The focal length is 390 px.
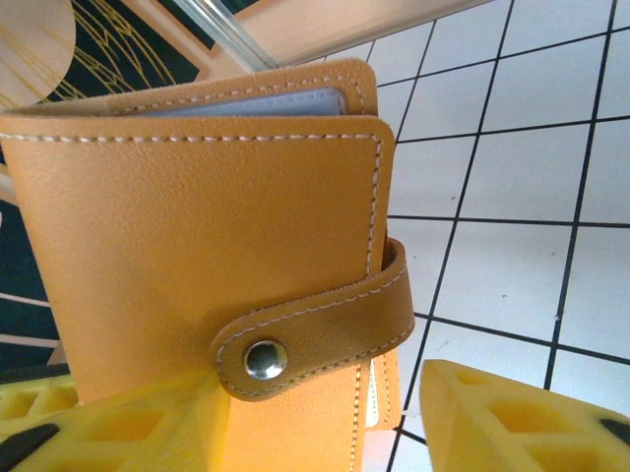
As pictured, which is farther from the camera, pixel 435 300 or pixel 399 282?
pixel 435 300

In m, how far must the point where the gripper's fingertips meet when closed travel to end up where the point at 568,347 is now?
0.26

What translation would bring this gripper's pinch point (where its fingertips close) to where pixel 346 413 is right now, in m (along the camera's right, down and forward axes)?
(0.006, 0.009, 0.003)

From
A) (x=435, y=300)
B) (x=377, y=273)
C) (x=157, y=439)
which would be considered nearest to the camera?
(x=157, y=439)

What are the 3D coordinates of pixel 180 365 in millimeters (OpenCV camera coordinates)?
(-30, 28, 86)

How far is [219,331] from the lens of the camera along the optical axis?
0.268 ft

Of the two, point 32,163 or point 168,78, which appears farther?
point 168,78

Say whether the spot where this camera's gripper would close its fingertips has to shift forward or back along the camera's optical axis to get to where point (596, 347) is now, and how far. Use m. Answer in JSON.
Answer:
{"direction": "forward", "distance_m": 0.175}

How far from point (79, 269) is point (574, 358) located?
31.4 centimetres

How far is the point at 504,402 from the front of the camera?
0.07 metres

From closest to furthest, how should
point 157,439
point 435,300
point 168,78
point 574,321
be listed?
point 157,439, point 574,321, point 435,300, point 168,78

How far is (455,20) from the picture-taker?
1.630 ft

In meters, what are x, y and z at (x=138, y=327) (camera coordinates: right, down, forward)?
(-0.037, 0.018, 0.081)

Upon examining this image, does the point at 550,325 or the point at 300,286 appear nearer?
the point at 300,286

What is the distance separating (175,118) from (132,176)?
0.043 feet

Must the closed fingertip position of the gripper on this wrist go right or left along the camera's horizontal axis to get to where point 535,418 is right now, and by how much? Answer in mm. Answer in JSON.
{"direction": "right", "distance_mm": 38}

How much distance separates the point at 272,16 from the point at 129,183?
71.0 centimetres

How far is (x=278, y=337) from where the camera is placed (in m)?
0.08

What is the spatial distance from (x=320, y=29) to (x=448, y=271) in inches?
19.58

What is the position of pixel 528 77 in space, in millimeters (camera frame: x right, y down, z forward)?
(218, -167, 394)

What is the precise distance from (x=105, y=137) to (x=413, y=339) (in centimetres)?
33.2

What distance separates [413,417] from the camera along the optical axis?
324 mm

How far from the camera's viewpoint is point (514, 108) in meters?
0.39

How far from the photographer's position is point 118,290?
0.08 metres

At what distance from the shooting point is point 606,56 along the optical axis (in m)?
0.35

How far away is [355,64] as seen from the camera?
7.3 centimetres

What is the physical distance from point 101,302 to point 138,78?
2.161ft
